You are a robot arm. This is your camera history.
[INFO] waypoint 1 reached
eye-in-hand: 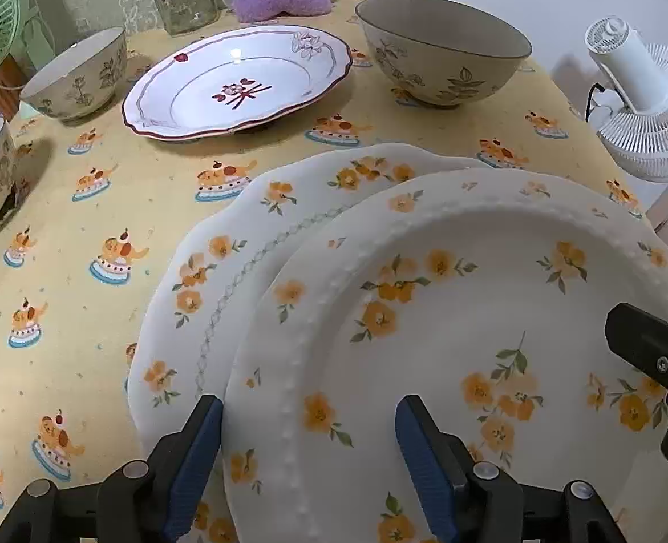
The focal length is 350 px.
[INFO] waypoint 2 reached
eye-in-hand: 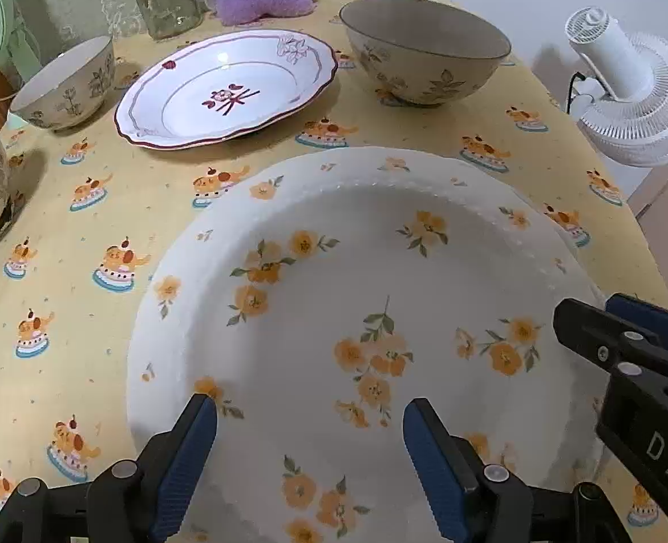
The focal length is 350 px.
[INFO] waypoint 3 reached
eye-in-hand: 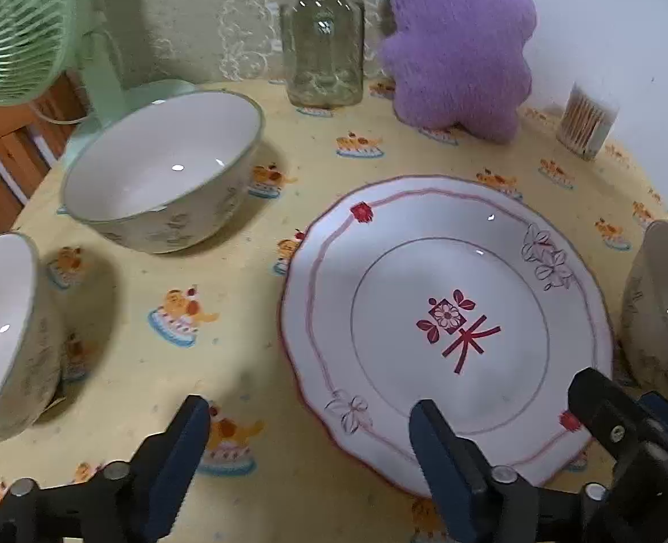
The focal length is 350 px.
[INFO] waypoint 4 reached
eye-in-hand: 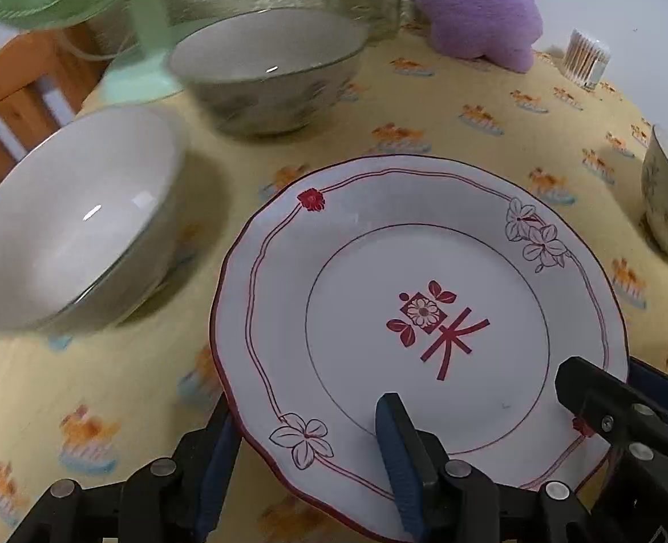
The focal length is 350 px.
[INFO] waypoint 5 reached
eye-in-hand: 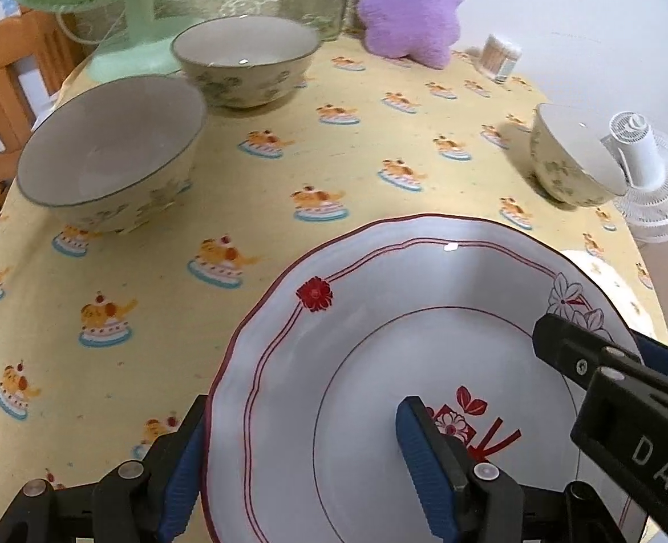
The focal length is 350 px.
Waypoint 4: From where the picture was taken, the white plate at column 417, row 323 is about 5.7 in away.
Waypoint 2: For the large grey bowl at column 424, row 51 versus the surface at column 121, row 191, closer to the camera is the large grey bowl at column 424, row 51.
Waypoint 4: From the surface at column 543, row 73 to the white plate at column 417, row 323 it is 14.8 in.
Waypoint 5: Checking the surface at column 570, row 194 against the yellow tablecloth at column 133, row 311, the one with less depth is the yellow tablecloth at column 133, row 311.
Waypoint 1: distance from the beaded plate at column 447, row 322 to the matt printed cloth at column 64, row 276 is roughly 8.8 in
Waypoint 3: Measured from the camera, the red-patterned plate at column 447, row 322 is 7.0 in away.
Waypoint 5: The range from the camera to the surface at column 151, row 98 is 7.8 in.
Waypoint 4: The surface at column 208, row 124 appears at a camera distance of 9.3 in.
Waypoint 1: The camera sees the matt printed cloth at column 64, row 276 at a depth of 7.0 in.
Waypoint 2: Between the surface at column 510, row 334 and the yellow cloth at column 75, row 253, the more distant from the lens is the yellow cloth at column 75, row 253.
